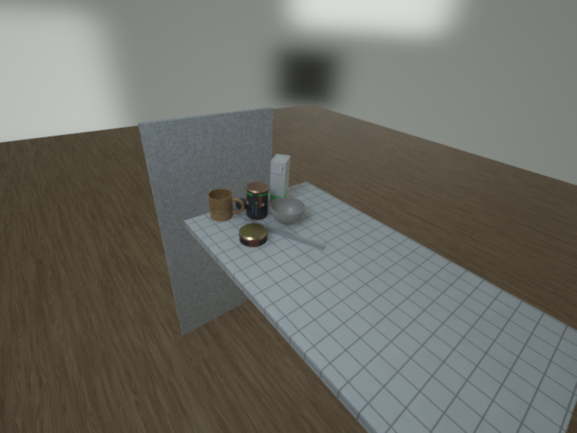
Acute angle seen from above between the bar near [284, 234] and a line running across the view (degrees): 26
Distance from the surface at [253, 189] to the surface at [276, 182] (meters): 0.114
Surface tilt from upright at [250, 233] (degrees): 89
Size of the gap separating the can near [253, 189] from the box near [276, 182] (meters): 0.043
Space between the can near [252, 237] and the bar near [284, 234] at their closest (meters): 0.016
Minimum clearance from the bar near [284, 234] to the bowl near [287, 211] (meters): 0.027
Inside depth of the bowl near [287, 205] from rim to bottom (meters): 0.056
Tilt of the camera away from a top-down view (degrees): 58
